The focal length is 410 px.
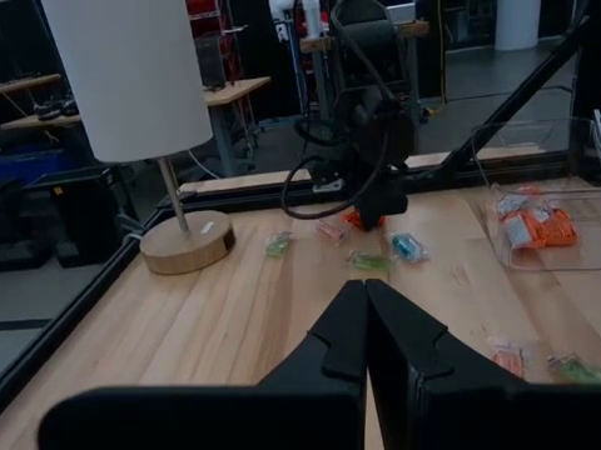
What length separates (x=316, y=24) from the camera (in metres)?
2.34

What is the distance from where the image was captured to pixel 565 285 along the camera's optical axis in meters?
0.42

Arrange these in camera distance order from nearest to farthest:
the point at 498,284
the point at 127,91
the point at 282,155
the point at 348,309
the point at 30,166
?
the point at 348,309
the point at 498,284
the point at 127,91
the point at 30,166
the point at 282,155

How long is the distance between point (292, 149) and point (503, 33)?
297.2 cm

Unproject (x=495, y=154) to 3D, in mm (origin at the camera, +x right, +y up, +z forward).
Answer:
(336, 122, 681)

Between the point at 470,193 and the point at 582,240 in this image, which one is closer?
the point at 582,240

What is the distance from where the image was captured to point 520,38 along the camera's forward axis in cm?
444.5

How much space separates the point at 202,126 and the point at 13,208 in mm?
2484

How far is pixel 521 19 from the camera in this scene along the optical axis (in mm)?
4368

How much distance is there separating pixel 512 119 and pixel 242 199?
0.48 m

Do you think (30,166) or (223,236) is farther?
(30,166)

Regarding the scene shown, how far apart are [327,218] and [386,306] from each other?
571 millimetres

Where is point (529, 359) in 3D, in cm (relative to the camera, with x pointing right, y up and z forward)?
(20.1, -11.9, 34.3)

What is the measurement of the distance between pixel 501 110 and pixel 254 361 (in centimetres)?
52.4

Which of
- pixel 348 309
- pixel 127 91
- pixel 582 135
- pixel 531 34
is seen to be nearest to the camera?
pixel 348 309

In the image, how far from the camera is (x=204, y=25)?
3.32m

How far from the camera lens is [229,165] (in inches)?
118.44

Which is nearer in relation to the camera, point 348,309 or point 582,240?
point 348,309

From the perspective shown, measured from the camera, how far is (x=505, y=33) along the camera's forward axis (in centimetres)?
447.7

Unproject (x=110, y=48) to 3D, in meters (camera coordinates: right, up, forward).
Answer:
(-0.207, 0.194, 0.454)

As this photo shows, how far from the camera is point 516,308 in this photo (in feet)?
1.32

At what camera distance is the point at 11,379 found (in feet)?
1.39

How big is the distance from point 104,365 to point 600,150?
0.71 metres
